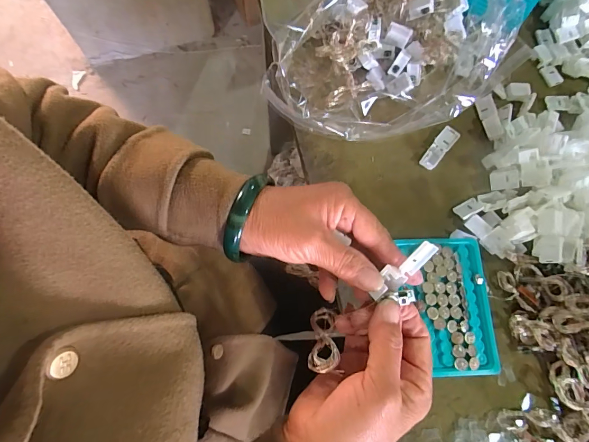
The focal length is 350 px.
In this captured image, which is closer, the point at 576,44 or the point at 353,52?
the point at 353,52

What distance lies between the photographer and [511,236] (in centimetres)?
35.6

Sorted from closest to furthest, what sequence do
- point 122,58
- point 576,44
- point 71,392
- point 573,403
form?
point 71,392
point 573,403
point 576,44
point 122,58

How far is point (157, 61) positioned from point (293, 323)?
3.481 feet

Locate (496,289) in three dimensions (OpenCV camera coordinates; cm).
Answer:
(21.3, 7.3, 37.3)

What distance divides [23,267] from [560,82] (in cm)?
57.1

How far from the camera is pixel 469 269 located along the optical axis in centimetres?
35.7

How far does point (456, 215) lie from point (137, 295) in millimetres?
330

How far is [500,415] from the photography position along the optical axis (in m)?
0.337

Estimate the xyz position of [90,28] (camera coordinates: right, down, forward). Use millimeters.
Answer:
(-616, -581, 1073)

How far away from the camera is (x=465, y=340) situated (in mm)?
336

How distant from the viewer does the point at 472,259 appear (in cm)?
36.2

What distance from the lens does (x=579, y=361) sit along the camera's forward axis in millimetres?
330

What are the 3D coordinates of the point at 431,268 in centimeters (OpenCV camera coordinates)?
(13.6, 4.7, 35.2)

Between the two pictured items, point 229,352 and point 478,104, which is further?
point 478,104

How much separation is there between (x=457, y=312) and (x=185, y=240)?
26.1 cm

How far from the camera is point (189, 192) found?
251 mm

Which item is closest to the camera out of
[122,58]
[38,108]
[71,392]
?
[71,392]

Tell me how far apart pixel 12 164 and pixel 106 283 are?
0.077 meters

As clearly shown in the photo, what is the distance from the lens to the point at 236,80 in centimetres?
121.8

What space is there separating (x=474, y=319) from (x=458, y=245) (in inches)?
2.88

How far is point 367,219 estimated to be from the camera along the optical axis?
0.249m
